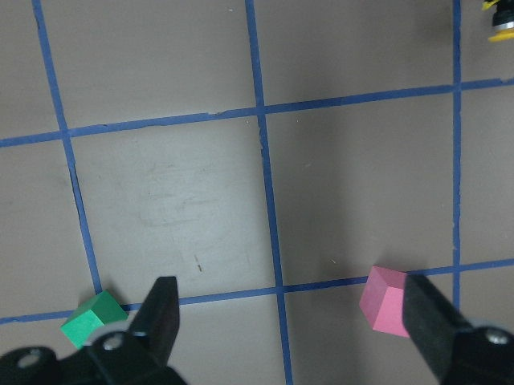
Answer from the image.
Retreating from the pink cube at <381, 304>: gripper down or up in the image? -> up
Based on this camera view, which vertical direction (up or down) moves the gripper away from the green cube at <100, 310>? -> up
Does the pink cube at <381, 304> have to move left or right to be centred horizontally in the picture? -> left
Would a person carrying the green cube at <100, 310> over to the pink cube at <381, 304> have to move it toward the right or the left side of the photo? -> right
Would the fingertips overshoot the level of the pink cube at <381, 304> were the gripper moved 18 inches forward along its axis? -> yes
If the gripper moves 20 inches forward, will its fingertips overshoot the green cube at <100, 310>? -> yes
